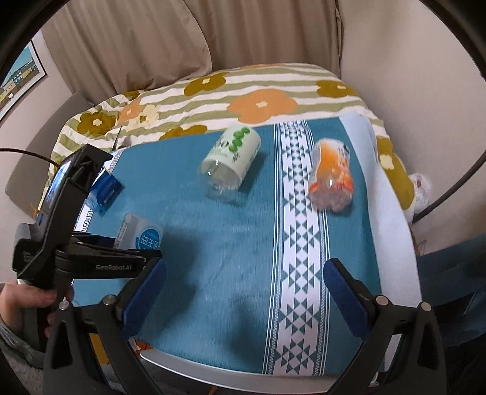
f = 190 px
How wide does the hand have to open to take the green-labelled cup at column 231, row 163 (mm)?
It measures about 59 millimeters.
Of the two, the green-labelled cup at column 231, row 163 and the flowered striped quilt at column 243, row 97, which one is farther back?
Looks like the flowered striped quilt.
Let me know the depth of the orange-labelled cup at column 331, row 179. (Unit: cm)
I'd say 19.7 centimeters.
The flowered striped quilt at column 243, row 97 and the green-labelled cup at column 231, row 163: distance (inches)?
Estimated: 27.0 inches.
